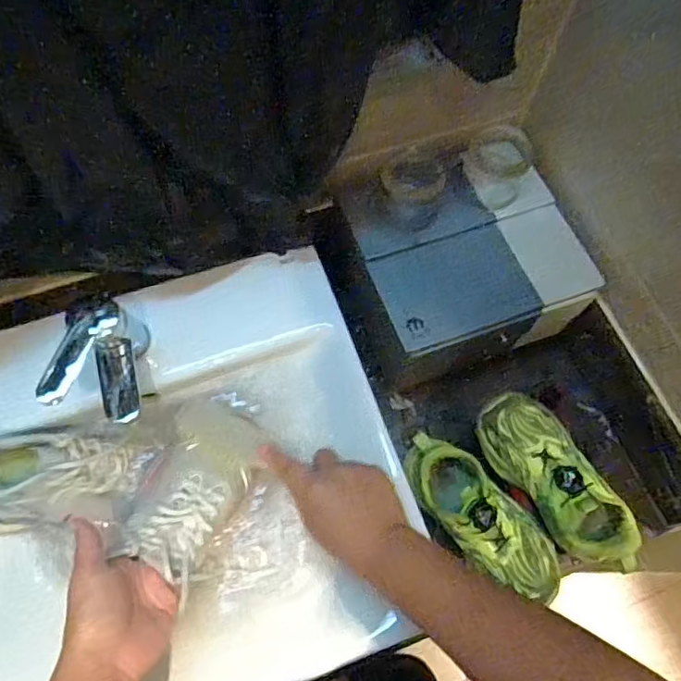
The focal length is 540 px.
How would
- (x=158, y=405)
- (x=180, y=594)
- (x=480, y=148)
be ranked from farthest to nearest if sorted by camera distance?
(x=480, y=148) > (x=158, y=405) > (x=180, y=594)

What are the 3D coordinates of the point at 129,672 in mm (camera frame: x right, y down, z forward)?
(-148, 233, 379)

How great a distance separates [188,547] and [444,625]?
0.226m

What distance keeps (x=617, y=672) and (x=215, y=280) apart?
0.508m

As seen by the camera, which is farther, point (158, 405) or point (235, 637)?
point (158, 405)

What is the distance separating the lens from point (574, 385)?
71.0 centimetres

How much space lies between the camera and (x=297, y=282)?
24.35 inches

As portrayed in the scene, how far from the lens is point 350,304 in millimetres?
694

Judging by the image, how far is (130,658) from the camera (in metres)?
0.385

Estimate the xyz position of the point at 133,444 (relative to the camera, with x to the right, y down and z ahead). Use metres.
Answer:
(-0.215, 0.108, 0.562)

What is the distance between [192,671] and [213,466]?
0.581 ft

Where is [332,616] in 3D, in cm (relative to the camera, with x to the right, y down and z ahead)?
(-0.7, 25.6, 49.9)

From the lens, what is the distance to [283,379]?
59.6 cm

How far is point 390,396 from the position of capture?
68.9 cm

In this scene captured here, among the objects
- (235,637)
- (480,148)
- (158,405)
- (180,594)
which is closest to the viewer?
(180,594)

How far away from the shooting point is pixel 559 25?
0.566 metres

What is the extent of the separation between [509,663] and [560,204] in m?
0.488

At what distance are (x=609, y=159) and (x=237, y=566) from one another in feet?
1.832

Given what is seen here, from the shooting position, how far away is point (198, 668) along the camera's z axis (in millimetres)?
479

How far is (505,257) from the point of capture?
0.619 meters

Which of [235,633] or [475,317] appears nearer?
[235,633]

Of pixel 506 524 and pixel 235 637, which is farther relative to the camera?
pixel 506 524

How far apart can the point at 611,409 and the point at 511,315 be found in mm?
201
